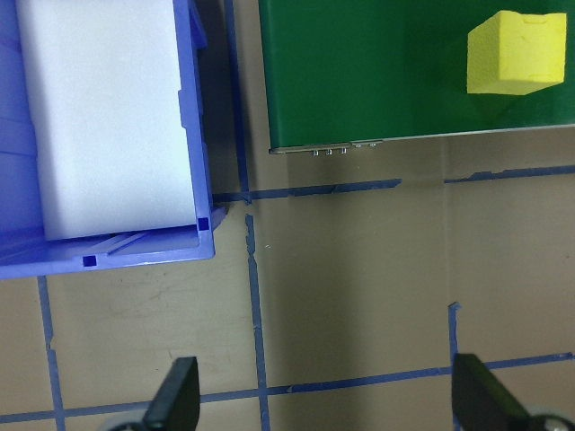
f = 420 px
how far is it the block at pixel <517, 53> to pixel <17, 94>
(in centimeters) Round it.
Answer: Roughly 47 cm.
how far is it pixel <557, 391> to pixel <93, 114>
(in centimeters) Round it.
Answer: Roughly 64 cm.
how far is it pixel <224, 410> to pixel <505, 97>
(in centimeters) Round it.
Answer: Roughly 47 cm.
